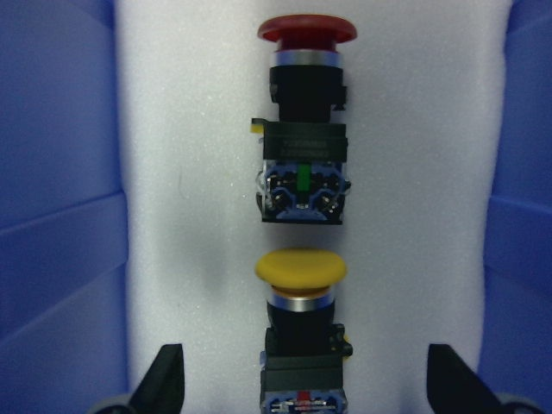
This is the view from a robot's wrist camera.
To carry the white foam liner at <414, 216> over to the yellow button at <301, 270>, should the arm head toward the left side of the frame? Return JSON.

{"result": "yes"}

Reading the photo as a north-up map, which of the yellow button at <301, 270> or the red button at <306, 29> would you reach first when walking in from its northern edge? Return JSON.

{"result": "the red button"}

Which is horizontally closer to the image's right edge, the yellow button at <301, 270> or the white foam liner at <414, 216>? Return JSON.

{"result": "the white foam liner"}

